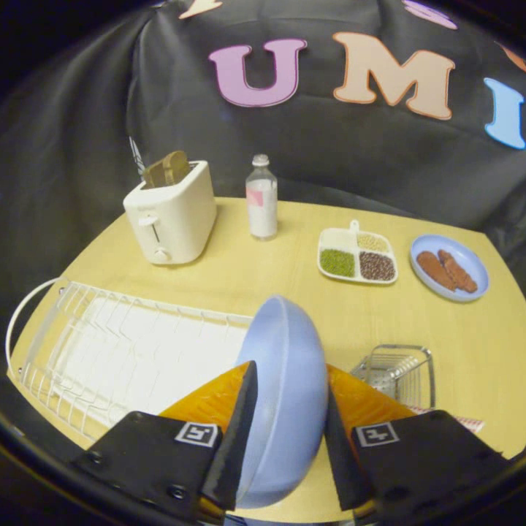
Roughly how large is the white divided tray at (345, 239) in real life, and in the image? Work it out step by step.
Real size ≈ 15.8 cm
Edges: (318, 246), (395, 255)
Size in pixels = √((395 - 318)² + (255 - 246)²) = 78 px
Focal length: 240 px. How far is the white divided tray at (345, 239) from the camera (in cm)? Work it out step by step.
Distance = focal length × real size / size in pixels = 240 × 15.8 / 78 = 48.6 cm
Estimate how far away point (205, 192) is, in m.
0.453
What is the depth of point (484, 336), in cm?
33.1
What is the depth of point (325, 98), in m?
0.503
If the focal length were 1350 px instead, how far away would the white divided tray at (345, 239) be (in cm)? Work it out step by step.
Distance = focal length × real size / size in pixels = 1350 × 15.8 / 78 = 273.5 cm
